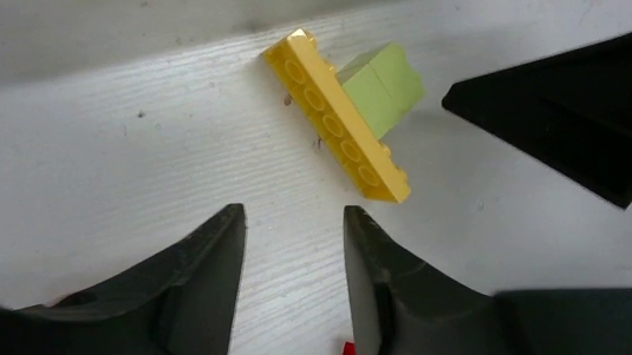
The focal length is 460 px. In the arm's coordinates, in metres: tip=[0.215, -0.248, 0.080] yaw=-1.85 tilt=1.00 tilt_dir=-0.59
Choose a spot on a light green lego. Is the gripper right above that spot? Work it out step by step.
Light green lego: pixel (384, 87)
Spot straight below the gripper: (235, 205)
Error right in the picture ≈ 0.063 m
Error up in the picture ≈ 0.056 m
Picture right, in the arm's axes = (cos(yaw), sin(yaw)) = (cos(-1.85), sin(-1.85)) = (-0.276, -0.961)
Picture up, in the arm's axes = (-sin(yaw), cos(yaw)) = (0.961, -0.276)
Move = error right × picture right + error up × picture up = 0.063 × (-0.276, -0.961) + 0.056 × (0.961, -0.276) = (0.036, -0.076) m
Target = tip + move = (0.215, -0.248) + (0.036, -0.076) = (0.251, -0.324) m
Length of the move = √(0.036² + (-0.076)²) = 0.084 m
Lined up (within 0.02 m)? 0.084 ≥ 0.02, so no
